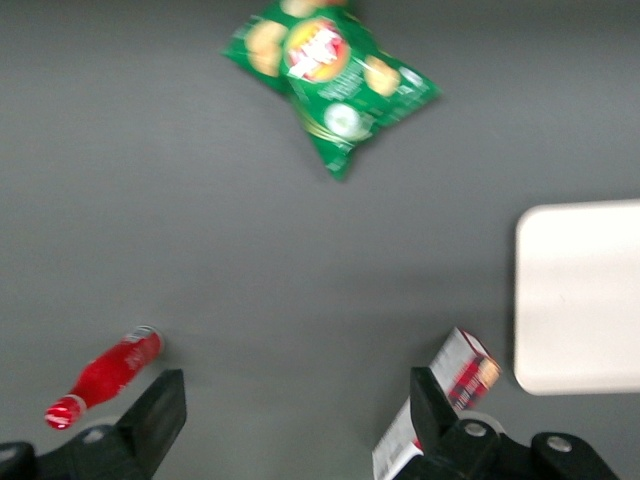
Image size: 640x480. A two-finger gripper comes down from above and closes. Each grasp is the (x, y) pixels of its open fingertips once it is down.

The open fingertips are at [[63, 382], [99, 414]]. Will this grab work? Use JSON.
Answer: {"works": true}

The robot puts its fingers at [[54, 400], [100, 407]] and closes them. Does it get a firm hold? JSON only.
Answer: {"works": true}

